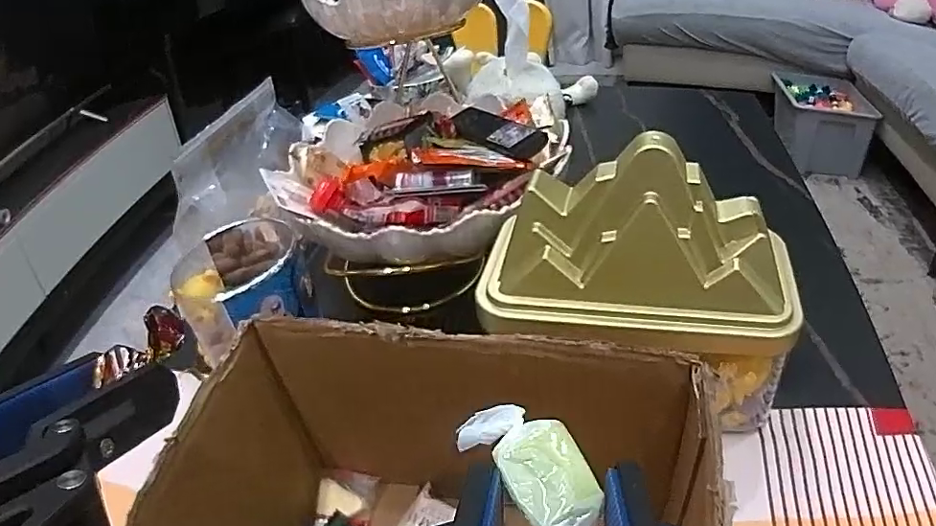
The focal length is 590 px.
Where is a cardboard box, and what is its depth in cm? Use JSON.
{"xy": [307, 398], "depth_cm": 32.2}
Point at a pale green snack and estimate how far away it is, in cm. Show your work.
Position in the image: (546, 475)
Edges: (516, 503), (586, 461)
Span in the image = √((586 − 516)² + (503 − 461)²) = 82 px
True span ≈ 1.8 cm
Distance = focal length × true span ÷ span in the image = 590 × 1.8 ÷ 82 = 13.0 cm
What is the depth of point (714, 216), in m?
0.345
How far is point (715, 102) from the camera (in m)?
0.914
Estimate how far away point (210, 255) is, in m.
0.390
